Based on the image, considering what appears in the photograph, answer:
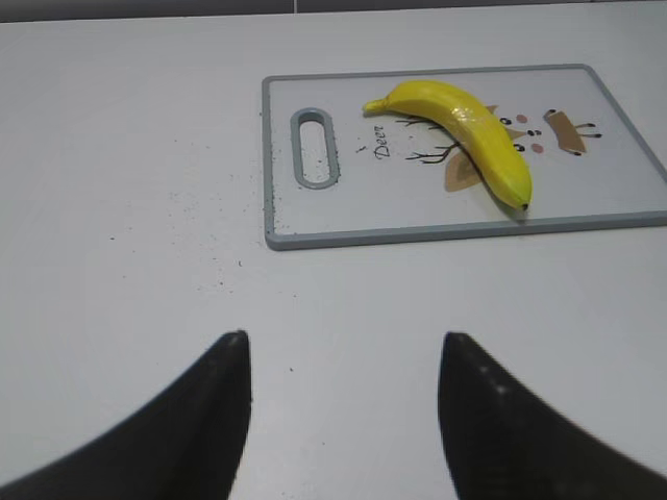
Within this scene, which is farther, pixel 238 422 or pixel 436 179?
pixel 436 179

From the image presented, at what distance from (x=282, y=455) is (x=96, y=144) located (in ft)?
1.143

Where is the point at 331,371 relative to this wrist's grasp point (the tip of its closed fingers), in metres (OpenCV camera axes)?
(-0.005, 0.061, 0.230)

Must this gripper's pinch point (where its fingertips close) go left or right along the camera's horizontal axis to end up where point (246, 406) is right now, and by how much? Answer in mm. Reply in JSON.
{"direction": "left", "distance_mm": 22}

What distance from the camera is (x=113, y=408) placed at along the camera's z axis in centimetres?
33.7

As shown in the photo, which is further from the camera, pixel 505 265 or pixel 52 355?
pixel 505 265

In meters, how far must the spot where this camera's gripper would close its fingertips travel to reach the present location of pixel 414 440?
0.228

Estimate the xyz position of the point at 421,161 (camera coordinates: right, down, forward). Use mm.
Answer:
(79, -68, 471)

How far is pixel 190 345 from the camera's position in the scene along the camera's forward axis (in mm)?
364

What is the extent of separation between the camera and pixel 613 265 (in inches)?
15.92

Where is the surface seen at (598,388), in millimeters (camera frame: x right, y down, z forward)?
(174, 101, 342)

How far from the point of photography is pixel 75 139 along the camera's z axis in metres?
0.502

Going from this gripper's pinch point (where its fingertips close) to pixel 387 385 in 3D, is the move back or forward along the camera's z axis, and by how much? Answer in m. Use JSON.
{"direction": "forward", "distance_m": 0.224}

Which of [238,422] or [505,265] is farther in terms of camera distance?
[505,265]

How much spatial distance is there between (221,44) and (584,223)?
43.9cm

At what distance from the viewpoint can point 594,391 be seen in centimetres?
34.0

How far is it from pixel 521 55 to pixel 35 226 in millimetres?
521

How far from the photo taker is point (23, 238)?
0.425 m

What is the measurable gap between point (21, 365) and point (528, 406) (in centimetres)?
37.3

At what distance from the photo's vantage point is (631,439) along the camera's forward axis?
321 millimetres

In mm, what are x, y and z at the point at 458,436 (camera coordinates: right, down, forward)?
(25, 41, 105)

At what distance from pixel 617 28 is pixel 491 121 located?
11.33 inches

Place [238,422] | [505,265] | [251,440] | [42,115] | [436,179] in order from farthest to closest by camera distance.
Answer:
[42,115], [436,179], [505,265], [251,440], [238,422]

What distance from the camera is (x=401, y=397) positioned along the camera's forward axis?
339mm

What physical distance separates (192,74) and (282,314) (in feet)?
1.064

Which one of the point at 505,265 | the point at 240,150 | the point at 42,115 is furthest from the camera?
the point at 42,115

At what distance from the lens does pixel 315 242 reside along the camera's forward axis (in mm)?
416
